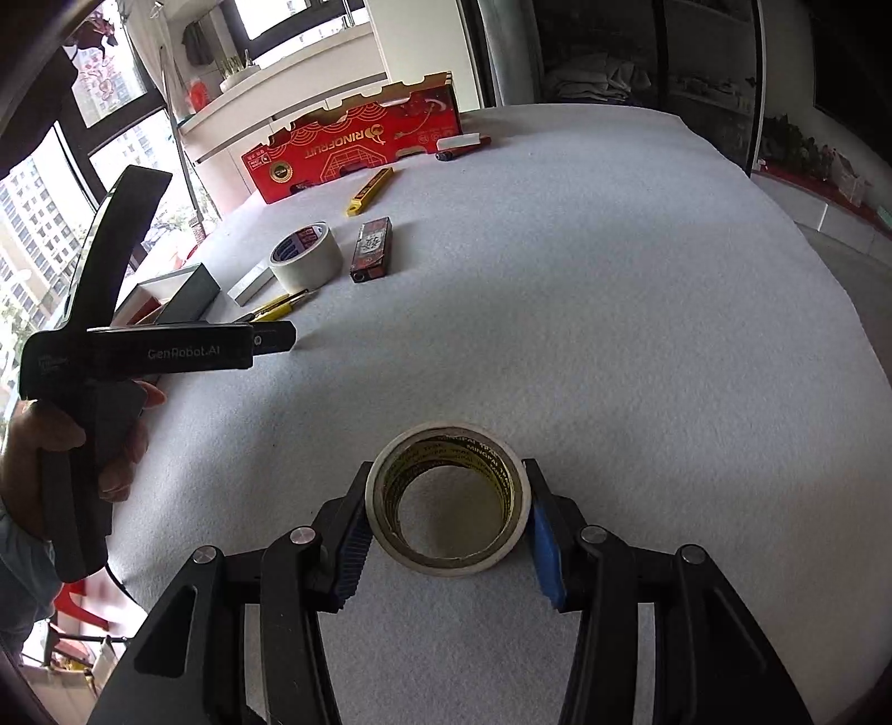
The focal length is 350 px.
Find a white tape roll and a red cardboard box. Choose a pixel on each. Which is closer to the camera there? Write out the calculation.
White tape roll: pixel (425, 446), depth: about 10.8 cm
Red cardboard box: pixel (373, 131), depth: about 32.6 cm
Depths: 10.8 < 32.6
Answer: white tape roll
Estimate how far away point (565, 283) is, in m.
0.181
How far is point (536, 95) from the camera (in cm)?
69.0
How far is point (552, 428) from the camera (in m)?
0.136
